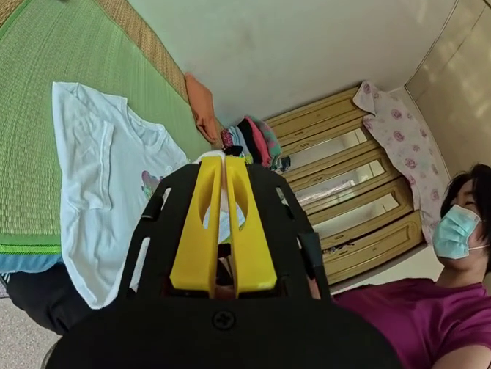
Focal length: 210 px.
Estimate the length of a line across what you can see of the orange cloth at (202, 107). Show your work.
Actual size: about 43.4 cm
Edges: (196, 78), (211, 143)
Size in pixels = sqrt((211 - 196)^2 + (143 - 78)^2) = 67 px
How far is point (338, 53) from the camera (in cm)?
141.4
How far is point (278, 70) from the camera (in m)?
1.49
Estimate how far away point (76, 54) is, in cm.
38.7
